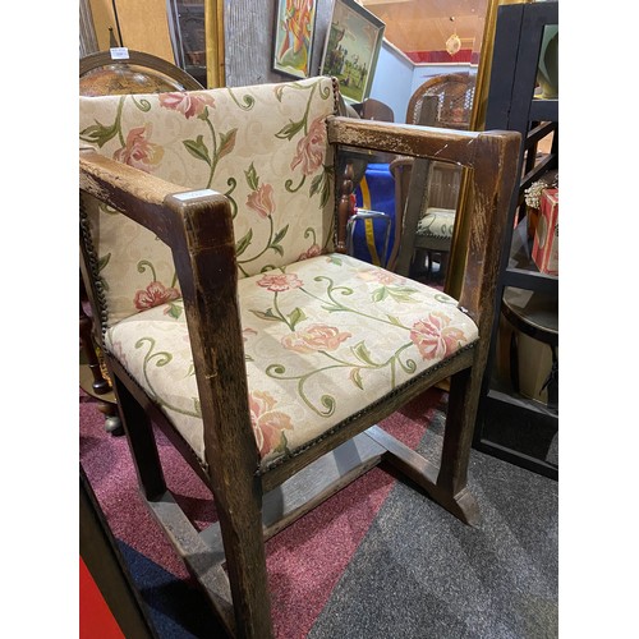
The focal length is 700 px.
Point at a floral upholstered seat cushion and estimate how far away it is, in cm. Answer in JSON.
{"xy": [302, 349], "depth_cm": 107.7}
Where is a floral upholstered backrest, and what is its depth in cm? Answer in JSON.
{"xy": [220, 160], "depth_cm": 120.8}
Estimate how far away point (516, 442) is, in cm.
160.4
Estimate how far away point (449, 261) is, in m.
1.644
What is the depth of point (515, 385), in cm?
162.9
